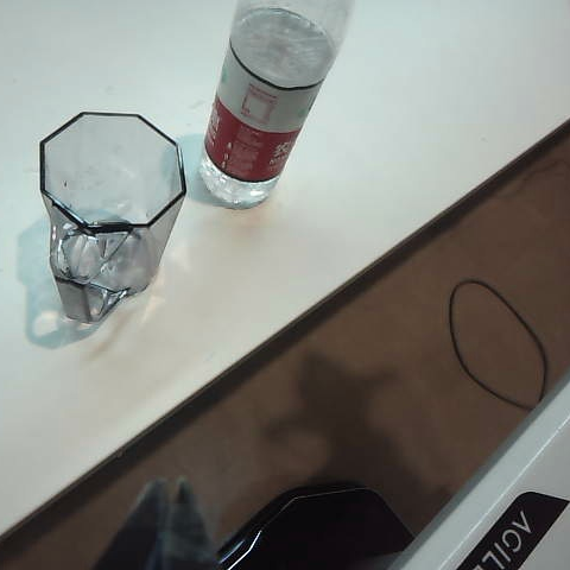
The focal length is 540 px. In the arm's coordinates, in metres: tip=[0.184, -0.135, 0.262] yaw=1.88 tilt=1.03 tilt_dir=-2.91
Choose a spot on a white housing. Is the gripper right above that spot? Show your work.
White housing: pixel (533, 499)
Spot straight below the gripper: (137, 566)
Gap right in the picture ≈ 0.222 m
Gap up in the picture ≈ 0.039 m
Picture right, in the arm's axes = (cos(yaw), sin(yaw)) = (cos(1.88), sin(1.88)) = (-0.304, 0.953)
Picture up, in the arm's axes = (-sin(yaw), cos(yaw)) = (-0.953, -0.304)
Move = gap right × picture right + gap up × picture up = 0.222 × (-0.304, 0.953) + 0.039 × (-0.953, -0.304) = (-0.105, 0.200) m
New position = tip + move = (0.184, -0.135) + (-0.105, 0.200) = (0.079, 0.065) m
Distance to move = √((-0.105)² + 0.200²) = 0.226 m
Lined up (within 0.02 m)? 0.226 ≥ 0.02, so no
